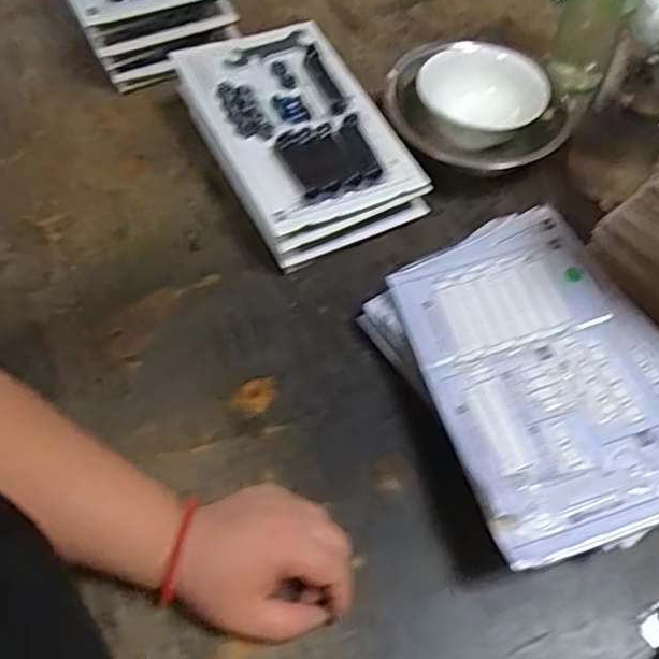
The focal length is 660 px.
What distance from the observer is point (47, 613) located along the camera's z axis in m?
0.308

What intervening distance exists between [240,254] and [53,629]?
1.208 ft

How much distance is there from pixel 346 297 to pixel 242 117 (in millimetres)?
191

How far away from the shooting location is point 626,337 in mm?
484

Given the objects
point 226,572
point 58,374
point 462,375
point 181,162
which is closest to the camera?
point 226,572

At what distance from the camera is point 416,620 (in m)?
0.453

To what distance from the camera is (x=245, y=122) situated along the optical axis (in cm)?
60.1

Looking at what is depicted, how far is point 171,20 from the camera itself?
689mm

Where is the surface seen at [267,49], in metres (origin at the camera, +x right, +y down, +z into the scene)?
(-0.061, -0.276, 0.646)

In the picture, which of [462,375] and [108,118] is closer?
[462,375]

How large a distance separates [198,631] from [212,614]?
4.8 cm

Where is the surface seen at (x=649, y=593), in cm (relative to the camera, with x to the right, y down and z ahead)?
(22.3, 18.4, 45.0)

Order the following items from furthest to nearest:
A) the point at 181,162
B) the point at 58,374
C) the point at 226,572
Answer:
the point at 181,162
the point at 58,374
the point at 226,572

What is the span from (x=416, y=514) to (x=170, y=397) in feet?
0.699

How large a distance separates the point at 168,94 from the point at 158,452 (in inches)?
15.26

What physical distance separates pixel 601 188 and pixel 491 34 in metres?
0.234

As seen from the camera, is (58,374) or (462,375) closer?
(462,375)

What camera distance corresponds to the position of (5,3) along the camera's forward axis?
2.767 feet

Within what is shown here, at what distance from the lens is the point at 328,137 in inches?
23.38

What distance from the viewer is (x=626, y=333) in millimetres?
486

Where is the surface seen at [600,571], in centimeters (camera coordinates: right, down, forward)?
(19.3, 17.1, 46.2)

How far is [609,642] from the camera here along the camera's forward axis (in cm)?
43.7
